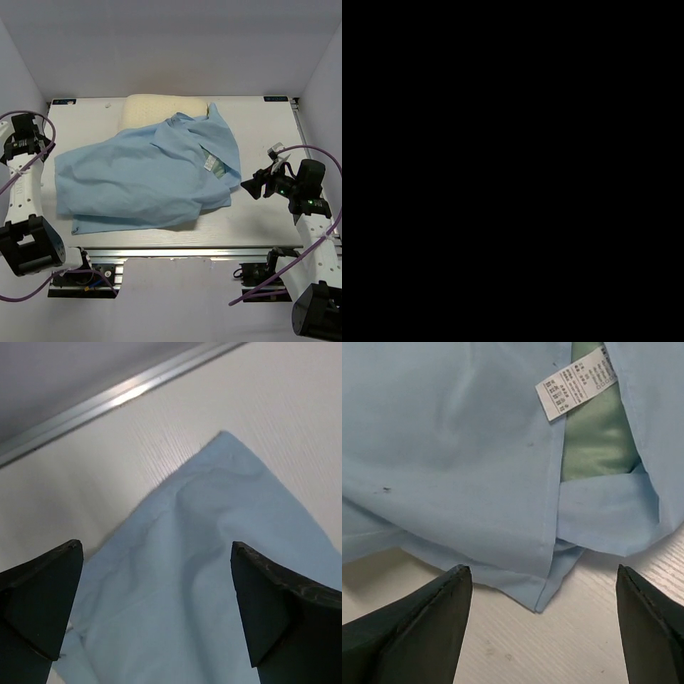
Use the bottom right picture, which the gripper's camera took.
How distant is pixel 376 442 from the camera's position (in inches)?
10.63

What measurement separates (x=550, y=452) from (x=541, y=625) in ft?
0.425

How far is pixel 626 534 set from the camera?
25.9cm

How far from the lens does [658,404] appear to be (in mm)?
270

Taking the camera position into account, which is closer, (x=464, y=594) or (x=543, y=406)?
(x=464, y=594)

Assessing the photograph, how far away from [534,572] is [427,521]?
0.262 feet

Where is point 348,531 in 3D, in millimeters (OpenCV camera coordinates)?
(-110, 13, 273)

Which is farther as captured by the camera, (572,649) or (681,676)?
(572,649)

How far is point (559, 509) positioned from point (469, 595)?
131 millimetres

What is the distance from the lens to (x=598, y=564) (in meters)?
0.288

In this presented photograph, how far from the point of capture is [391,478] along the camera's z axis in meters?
0.266

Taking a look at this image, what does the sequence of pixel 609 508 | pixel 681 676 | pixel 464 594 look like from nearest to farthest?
pixel 681 676 → pixel 464 594 → pixel 609 508

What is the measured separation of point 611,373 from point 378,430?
0.538 feet

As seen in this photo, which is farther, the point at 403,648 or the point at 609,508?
the point at 609,508

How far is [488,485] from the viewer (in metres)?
0.278

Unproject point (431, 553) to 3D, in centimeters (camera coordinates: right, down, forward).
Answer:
(-5.9, 3.0, 29.0)

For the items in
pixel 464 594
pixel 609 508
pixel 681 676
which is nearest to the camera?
pixel 681 676

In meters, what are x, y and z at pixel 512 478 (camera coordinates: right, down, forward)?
(0.000, -0.025, 0.282)

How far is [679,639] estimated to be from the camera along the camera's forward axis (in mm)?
76

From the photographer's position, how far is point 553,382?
0.913 ft

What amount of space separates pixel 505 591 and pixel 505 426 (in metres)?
0.123

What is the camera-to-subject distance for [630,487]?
0.260m
